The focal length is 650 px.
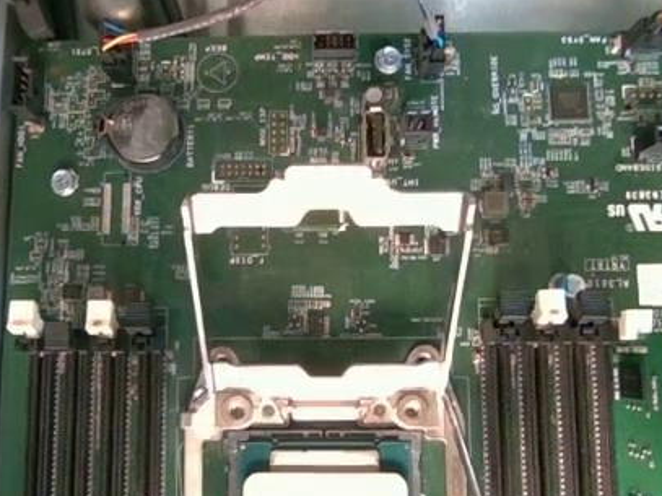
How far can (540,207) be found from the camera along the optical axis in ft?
0.612

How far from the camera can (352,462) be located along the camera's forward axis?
6.59 inches

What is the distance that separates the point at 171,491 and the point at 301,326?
5.7 centimetres

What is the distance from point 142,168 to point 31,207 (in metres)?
0.035

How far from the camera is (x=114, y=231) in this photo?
181 mm

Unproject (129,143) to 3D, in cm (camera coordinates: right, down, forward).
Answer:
(-5.7, -2.9, 17.9)

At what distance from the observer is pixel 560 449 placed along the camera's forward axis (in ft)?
0.566

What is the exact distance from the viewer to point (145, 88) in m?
0.188

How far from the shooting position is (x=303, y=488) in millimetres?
164

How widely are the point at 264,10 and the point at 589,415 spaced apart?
0.508ft

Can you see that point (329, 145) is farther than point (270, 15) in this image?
No

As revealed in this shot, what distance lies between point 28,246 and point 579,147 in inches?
6.35

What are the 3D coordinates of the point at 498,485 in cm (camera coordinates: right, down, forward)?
(4.4, 6.3, 17.2)

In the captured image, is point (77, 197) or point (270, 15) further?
point (270, 15)

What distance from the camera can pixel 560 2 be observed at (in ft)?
0.695

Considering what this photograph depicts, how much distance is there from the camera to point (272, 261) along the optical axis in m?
0.182
